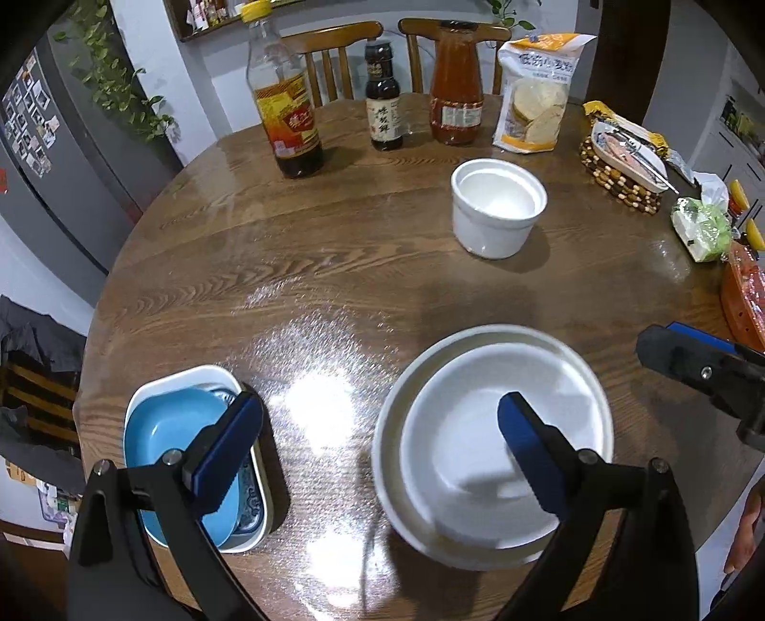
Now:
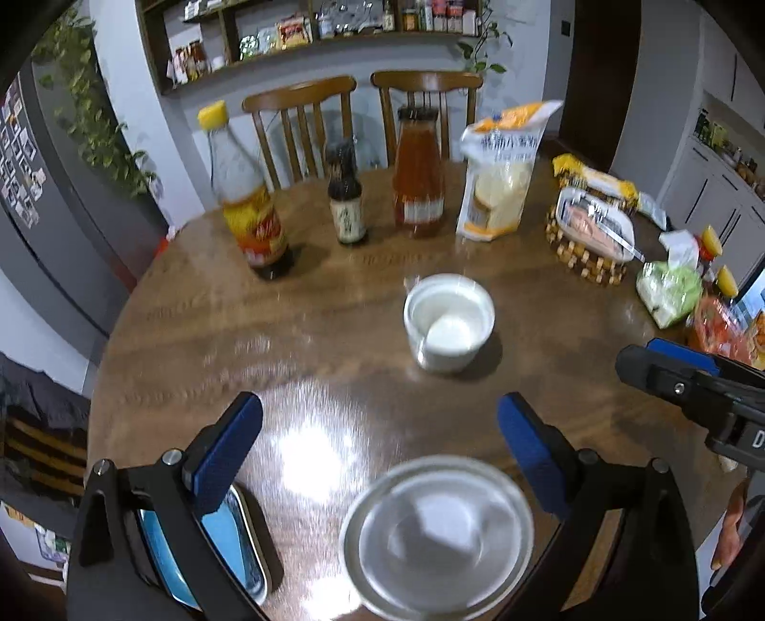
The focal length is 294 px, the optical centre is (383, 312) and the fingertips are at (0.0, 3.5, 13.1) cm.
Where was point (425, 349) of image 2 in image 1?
[475, 215]
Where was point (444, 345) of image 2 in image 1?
[495, 214]
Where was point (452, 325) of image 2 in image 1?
[502, 199]
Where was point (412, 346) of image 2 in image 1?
[457, 224]
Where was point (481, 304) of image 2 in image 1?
[530, 186]
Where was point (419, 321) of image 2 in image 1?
[467, 192]
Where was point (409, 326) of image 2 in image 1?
[459, 193]
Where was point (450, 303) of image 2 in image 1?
[498, 181]
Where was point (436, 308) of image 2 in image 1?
[485, 183]
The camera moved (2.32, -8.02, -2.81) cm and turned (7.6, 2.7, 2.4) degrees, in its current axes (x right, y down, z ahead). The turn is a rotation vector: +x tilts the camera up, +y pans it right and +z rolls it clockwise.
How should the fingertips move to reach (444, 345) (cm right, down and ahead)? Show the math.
Match in image 1: (495, 214)
Lens distortion: too large to triangulate
Estimated depth ≈ 30.9 cm
Right of the camera = (x - centre x) * depth / focal length = (444 - 383) * 30.9 / 294 = 6.4 cm
Down from the camera = (y - centre y) * depth / focal length = (345 - 312) * 30.9 / 294 = 3.5 cm
Offset = (right, down, depth) - fingertips = (6.4, 3.5, 30.9) - (0.0, 3.5, 13.1) = (6.4, 0.0, 17.8) cm
Between the fingers? no
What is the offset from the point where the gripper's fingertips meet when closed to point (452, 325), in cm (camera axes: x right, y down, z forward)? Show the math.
Match in image 1: (502, 199)
Lens distortion: too large to triangulate
Estimated depth ≈ 32.0 cm
Right of the camera = (x - centre x) * depth / focal length = (452 - 383) * 32.0 / 294 = 7.5 cm
Down from the camera = (y - centre y) * depth / focal length = (325 - 312) * 32.0 / 294 = 1.4 cm
Offset = (right, down, depth) - fingertips = (7.5, 1.4, 32.0) - (0.0, 3.5, 13.1) = (7.5, -2.1, 18.9) cm
Between the fingers? no
